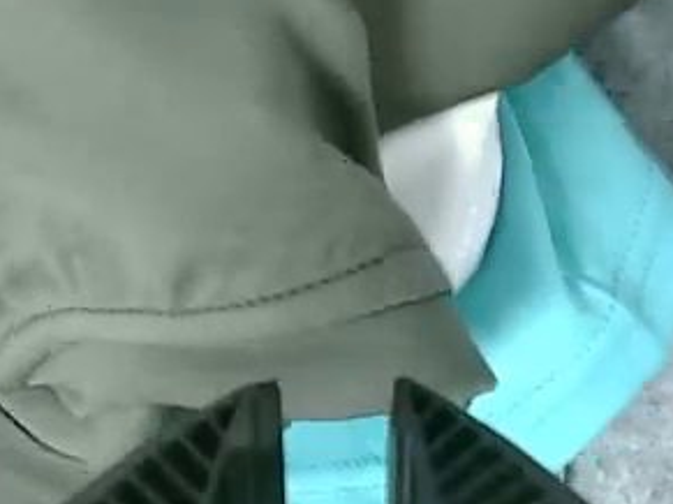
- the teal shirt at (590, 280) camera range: 8 inches
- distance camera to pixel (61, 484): 9 inches
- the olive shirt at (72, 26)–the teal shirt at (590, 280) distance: 5 inches
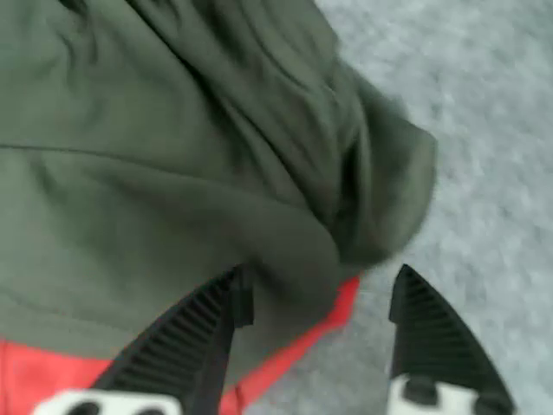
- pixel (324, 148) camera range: 6 inches
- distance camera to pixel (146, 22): 6 inches
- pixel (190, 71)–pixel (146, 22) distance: 1 inch
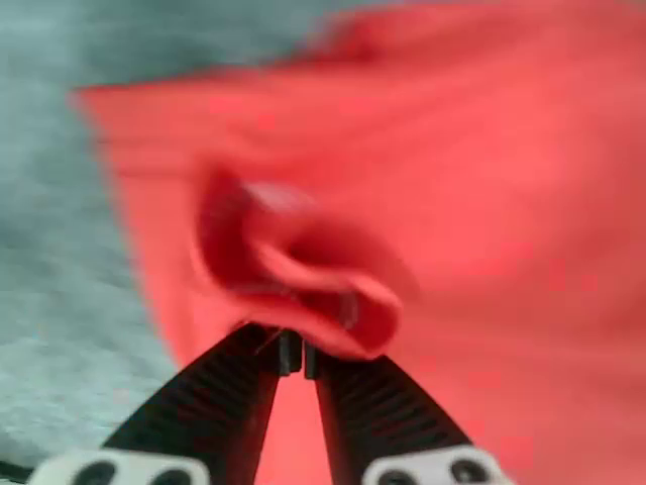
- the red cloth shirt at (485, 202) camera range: 4 inches
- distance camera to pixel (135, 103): 4 inches
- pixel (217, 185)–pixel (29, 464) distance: 8 inches
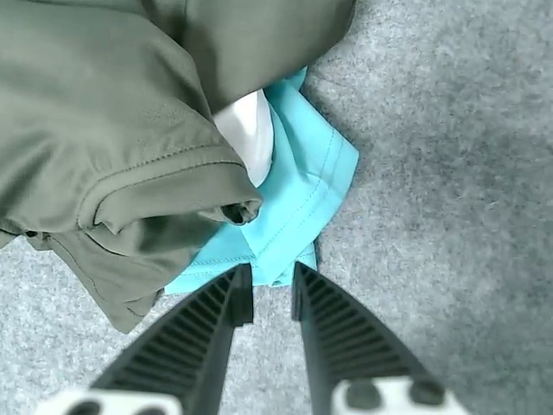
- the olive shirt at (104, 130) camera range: 6 inches
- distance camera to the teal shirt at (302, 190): 8 inches
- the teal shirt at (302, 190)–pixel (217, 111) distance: 2 inches
